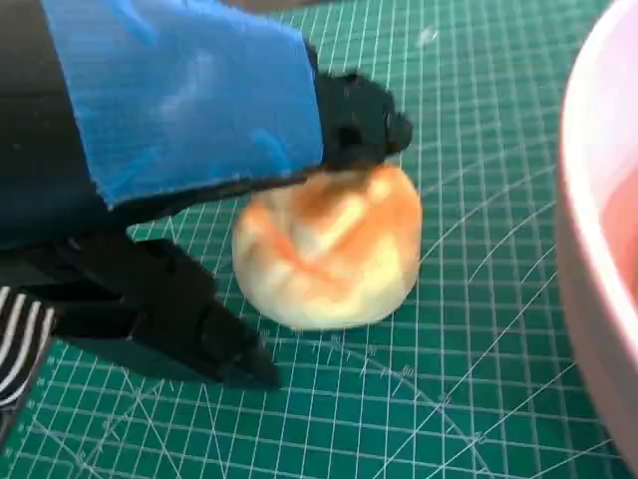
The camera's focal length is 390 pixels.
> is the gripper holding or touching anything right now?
its jaws are open around a pale, orange-topped bun, and the upper one looks to be at or near its top.
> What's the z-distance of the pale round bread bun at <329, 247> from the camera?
13.7 cm
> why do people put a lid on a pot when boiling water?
it traps the heat so the water boils faster.
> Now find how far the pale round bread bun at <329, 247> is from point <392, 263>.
2.3 cm
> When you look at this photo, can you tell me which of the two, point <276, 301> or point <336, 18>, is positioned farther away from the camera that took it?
point <336, 18>
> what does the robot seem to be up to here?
picking up or placing a bun
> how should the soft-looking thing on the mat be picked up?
gently, without squashing it
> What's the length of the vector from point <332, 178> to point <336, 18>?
20.9 cm
